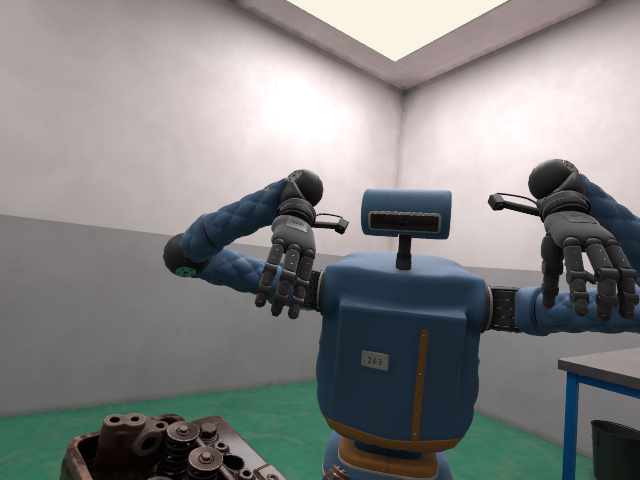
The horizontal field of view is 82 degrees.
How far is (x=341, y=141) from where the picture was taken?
3.387 m

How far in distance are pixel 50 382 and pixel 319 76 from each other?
2.963 meters

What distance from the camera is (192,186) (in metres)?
2.612

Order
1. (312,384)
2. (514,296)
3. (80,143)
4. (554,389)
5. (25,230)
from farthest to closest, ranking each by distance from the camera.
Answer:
(312,384)
(554,389)
(80,143)
(25,230)
(514,296)

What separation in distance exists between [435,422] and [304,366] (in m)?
2.366

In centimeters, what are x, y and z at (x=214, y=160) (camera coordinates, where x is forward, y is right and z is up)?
(270.4, -77.3, 58.2)

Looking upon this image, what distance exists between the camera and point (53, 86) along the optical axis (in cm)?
215.6

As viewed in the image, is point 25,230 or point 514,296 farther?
point 25,230

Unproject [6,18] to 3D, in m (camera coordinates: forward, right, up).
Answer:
(2.037, -1.730, 1.222)

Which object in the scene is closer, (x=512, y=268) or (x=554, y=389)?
(x=554, y=389)

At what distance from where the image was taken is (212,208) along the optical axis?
2.693m

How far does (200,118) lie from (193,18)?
2.310 ft

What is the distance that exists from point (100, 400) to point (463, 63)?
149.90 inches

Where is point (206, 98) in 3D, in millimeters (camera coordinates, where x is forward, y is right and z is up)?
(2673, -822, 1024)

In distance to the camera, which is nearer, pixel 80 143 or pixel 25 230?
pixel 25 230

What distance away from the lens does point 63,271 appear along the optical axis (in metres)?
2.175

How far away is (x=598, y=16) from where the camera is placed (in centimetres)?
245.8

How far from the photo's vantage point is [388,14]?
2.704 metres

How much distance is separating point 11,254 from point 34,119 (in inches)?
30.46

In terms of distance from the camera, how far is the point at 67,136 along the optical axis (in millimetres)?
2194

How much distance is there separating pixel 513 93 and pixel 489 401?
235.8cm

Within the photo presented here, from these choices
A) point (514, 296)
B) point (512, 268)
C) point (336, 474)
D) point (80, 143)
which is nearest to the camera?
point (336, 474)

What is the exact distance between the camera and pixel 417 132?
143.39 inches
